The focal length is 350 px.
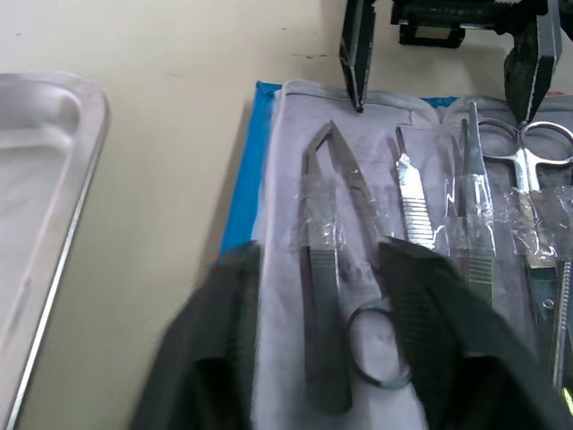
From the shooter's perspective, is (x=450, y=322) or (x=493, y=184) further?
(x=493, y=184)

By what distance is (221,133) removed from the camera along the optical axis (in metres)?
0.183

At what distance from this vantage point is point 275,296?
11.4 cm

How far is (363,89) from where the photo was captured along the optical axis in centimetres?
17.4

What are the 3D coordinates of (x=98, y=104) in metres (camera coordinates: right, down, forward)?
(-0.090, -0.051, 0.163)

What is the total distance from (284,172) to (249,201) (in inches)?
0.78

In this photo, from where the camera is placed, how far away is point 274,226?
12.4 centimetres

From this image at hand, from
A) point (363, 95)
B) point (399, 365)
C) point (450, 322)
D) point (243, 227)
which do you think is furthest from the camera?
point (363, 95)

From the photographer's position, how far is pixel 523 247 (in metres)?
0.130

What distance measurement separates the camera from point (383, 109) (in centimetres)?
18.4

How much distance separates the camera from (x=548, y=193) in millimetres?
147

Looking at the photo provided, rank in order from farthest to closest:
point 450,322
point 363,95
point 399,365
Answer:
point 363,95, point 399,365, point 450,322

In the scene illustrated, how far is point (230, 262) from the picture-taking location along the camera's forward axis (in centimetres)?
8.3

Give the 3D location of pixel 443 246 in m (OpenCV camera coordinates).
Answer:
(0.053, 0.012, 0.121)

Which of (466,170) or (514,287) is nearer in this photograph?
(514,287)

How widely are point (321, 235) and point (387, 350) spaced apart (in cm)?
4.2

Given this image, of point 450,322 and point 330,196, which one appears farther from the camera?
point 330,196

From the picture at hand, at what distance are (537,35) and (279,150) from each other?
0.428 ft

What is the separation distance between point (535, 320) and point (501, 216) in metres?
0.042

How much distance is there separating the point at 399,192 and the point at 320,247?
0.046 m

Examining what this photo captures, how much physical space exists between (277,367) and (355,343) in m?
0.024

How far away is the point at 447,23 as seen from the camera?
0.675ft

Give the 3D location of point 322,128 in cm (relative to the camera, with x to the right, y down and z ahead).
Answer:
(1.6, -4.0, 17.0)
